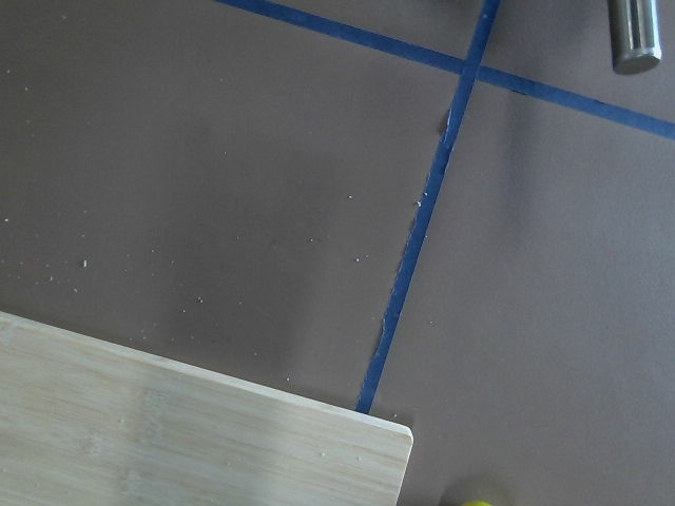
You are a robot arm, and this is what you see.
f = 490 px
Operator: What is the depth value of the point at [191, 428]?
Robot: 0.325m
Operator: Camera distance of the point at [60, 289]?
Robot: 0.338m
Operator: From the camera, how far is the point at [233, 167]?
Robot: 0.334m
